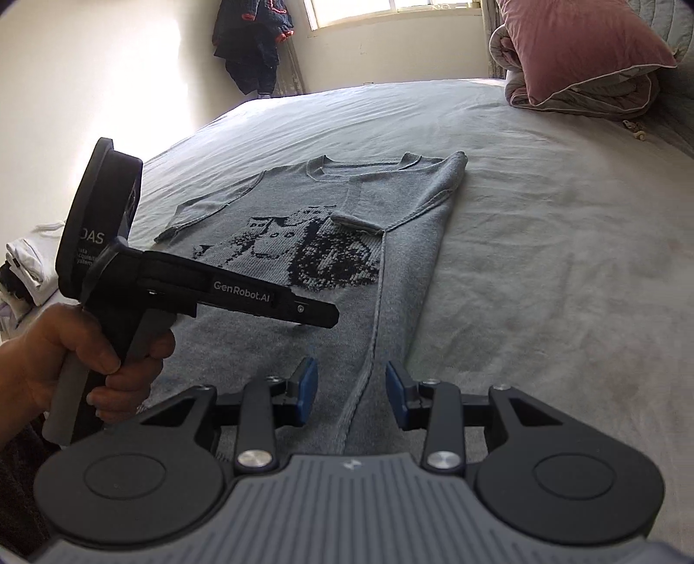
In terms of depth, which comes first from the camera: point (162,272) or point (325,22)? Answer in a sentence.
Of point (325,22) and point (162,272), the one nearer the lens is point (162,272).

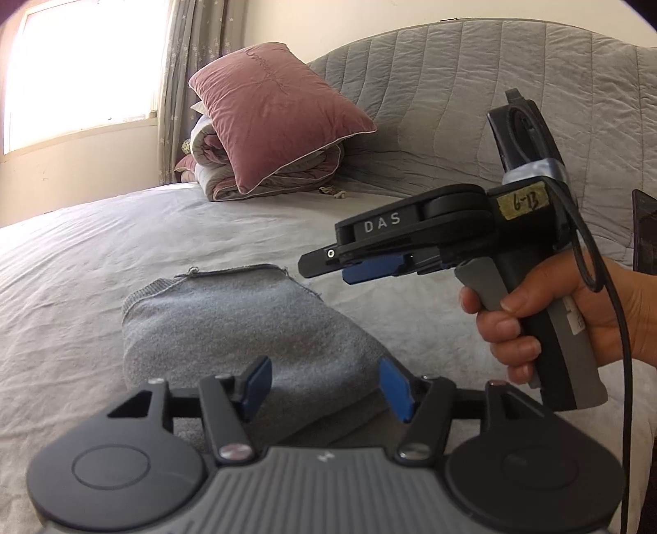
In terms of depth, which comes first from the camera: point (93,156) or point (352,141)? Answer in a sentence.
Of point (352,141) and point (93,156), the one nearer the lens is point (352,141).

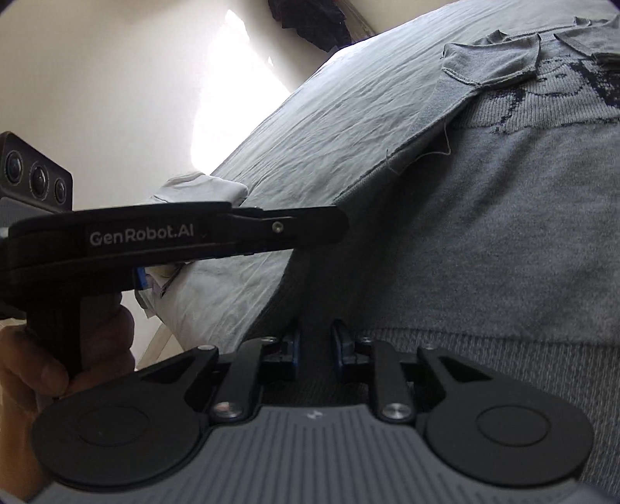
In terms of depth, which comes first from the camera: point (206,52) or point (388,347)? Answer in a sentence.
Of point (388,347) and point (206,52), the one nearer the lens is point (388,347).

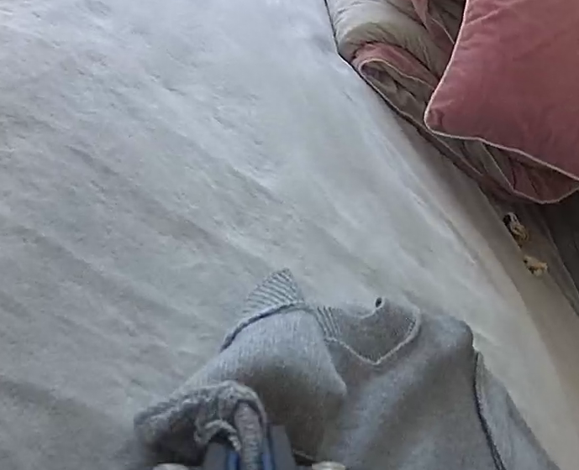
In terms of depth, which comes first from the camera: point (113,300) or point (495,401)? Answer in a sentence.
Of point (495,401) and point (113,300), the one nearer the lens is point (113,300).

